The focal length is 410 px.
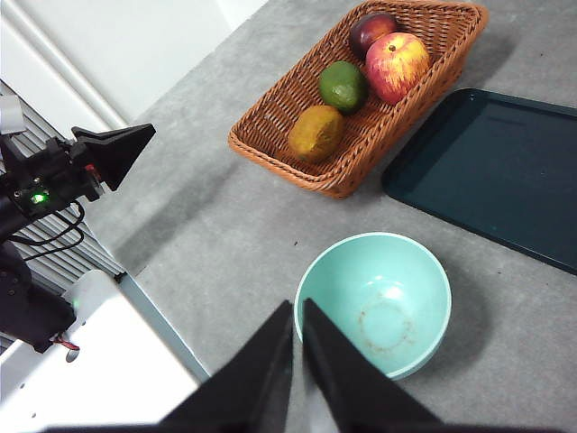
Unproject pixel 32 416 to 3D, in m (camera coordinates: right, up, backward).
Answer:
(-0.289, -0.220, -0.444)

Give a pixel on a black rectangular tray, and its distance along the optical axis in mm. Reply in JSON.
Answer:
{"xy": [505, 171], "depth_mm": 386}

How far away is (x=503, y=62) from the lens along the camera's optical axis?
18.69 inches

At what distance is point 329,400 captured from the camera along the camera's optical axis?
0.077m

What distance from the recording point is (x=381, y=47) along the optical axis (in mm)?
453

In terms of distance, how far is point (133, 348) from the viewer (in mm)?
444

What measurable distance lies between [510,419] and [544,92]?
0.327 metres

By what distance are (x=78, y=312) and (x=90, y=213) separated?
181mm

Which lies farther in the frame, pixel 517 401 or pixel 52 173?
pixel 52 173

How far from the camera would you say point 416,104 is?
0.419m

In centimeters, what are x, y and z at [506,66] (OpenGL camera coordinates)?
(24.2, 17.2, -47.0)

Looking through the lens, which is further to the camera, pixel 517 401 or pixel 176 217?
pixel 176 217

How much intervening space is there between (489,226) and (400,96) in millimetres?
178

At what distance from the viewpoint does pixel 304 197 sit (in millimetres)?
474

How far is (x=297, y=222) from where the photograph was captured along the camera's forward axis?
0.456 meters

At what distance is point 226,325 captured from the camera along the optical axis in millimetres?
412

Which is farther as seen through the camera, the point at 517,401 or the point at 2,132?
the point at 2,132

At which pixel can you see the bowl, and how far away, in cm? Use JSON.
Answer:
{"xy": [374, 302], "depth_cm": 36.1}
